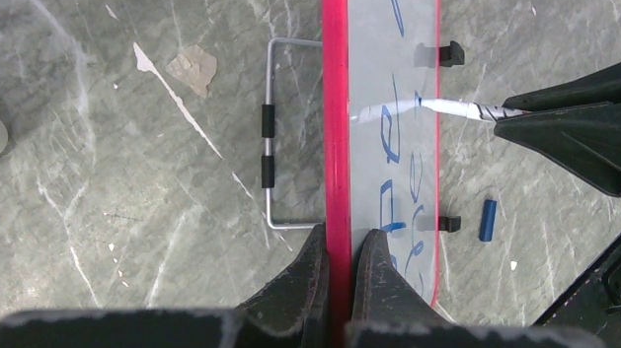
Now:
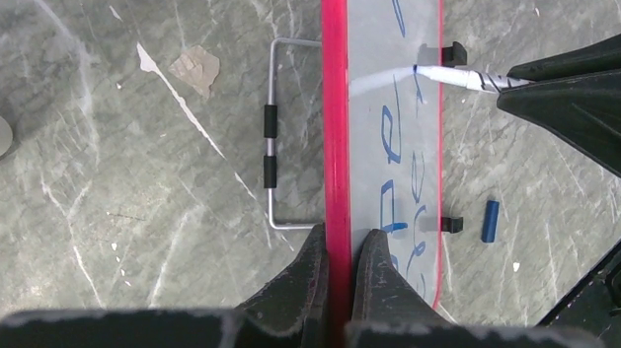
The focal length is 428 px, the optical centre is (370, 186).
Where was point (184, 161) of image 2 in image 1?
[181, 161]
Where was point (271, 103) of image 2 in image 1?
[268, 102]
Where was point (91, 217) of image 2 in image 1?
[88, 218]
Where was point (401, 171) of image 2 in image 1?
[400, 170]
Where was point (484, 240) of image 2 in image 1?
[481, 238]
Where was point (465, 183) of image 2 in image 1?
[463, 182]
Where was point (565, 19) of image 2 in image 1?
[561, 18]
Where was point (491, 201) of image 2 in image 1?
[488, 200]
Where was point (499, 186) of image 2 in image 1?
[496, 185]
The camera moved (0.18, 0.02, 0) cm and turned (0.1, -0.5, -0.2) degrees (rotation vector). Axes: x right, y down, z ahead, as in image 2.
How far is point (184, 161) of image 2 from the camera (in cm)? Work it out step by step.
Match in image 1: (181, 161)
Lens distortion: small
Corrected for the turn = (181, 161) rotated by (-0.1, 0.5, 0.2) degrees = (186, 161)
Disparity in x = 186 − 184 = 2 px, too small to triangulate
Estimated depth ≈ 32.0 cm
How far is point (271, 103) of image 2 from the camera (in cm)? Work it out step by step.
Match in image 1: (268, 102)
Lens distortion: small
Corrected for the turn = (268, 102) rotated by (-0.1, 0.5, 0.2) degrees = (272, 103)
Disparity in x = 272 − 271 = 1 px, too small to triangulate
Estimated depth ≈ 33.8 cm
